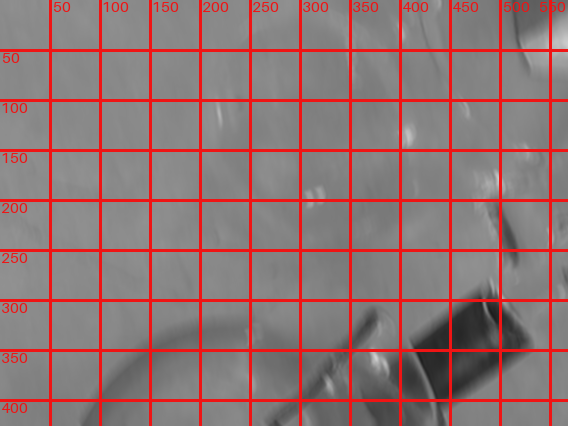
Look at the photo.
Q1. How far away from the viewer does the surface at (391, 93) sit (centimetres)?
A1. 30

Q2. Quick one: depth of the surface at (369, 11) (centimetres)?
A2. 30

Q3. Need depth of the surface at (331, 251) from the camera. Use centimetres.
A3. 27

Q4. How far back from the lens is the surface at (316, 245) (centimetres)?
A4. 27

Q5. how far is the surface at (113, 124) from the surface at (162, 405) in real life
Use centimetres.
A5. 10

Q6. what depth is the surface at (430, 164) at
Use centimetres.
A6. 30

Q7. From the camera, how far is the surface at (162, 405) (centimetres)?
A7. 23

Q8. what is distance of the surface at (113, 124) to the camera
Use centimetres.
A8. 24

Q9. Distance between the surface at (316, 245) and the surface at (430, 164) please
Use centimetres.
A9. 7

